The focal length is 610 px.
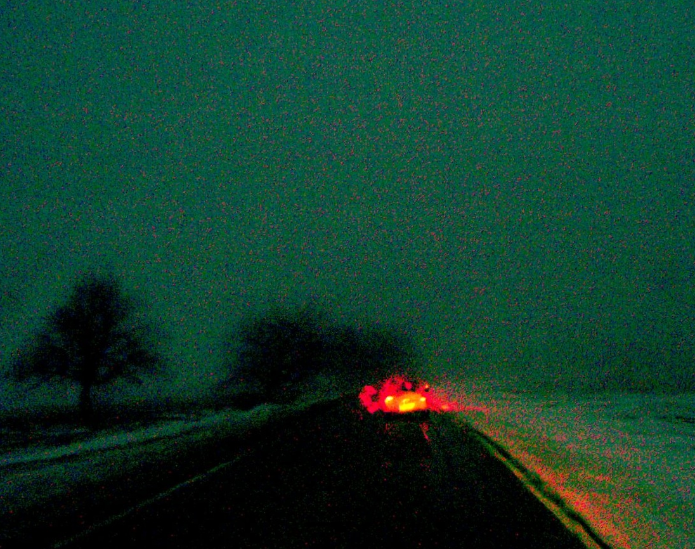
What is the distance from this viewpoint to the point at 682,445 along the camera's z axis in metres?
12.7

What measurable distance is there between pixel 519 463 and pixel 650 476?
2.05 meters

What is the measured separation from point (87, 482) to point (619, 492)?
7.34m

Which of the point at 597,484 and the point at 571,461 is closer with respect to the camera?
the point at 597,484

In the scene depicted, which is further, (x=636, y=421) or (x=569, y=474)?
(x=636, y=421)

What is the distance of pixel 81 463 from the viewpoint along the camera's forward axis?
39.6 ft

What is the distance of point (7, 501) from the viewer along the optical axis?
7.87 metres

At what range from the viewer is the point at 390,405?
20505 millimetres

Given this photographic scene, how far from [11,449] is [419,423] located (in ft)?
39.3

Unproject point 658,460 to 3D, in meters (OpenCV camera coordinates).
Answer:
(5.81, 3.37, 10.43)

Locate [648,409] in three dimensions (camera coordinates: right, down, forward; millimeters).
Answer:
(13204, 5772, 24841)

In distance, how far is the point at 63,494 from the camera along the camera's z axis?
27.1ft

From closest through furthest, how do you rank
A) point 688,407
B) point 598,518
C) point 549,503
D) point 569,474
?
point 598,518 → point 549,503 → point 569,474 → point 688,407

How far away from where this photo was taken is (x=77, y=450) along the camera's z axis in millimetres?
16046

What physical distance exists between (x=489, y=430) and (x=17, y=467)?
34.0ft

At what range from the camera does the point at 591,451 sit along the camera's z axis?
11840 mm

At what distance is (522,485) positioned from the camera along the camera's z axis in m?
7.74

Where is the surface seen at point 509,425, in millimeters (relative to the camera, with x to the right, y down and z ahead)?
(4827, 4358, 17103)

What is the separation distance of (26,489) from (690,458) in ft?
36.7

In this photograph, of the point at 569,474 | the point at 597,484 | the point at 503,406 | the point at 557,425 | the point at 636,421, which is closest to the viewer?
the point at 597,484

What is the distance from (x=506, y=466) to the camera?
30.5 feet

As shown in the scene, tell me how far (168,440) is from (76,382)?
1397 cm

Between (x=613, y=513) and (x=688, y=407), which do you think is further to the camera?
(x=688, y=407)
